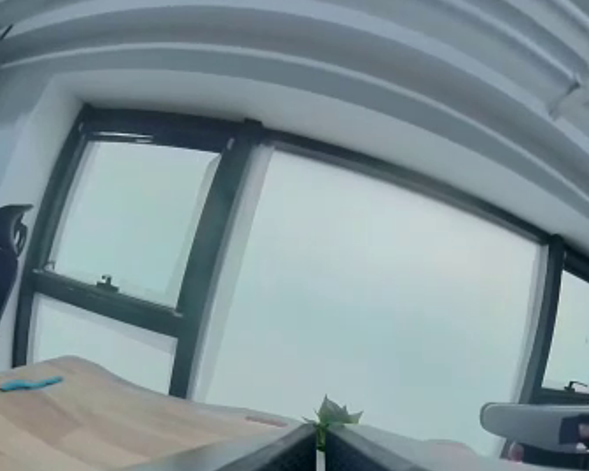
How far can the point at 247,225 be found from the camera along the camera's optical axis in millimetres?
1140

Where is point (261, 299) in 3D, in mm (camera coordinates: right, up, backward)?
(-141, -261, -1070)

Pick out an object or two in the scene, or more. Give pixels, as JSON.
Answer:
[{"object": "teal pen", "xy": [30, 385]}]

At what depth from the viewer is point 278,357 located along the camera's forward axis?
1.007 m

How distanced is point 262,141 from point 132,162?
0.611m

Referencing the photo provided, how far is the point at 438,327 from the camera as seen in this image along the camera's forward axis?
1045 mm

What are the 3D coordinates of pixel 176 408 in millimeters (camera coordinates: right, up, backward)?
(-322, -436, -571)

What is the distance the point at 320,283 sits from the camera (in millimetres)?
1086

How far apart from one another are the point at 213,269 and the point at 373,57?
1004 millimetres

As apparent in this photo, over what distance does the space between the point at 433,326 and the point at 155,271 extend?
4.102 ft

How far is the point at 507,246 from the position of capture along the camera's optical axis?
3.778 ft

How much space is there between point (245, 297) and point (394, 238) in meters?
0.700

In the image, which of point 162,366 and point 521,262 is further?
point 521,262

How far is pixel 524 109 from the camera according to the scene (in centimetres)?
83.1

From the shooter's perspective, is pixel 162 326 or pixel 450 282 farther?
pixel 450 282

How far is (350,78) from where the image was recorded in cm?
93.6

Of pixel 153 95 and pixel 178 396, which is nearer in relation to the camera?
pixel 178 396

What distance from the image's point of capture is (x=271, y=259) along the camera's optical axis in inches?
43.80
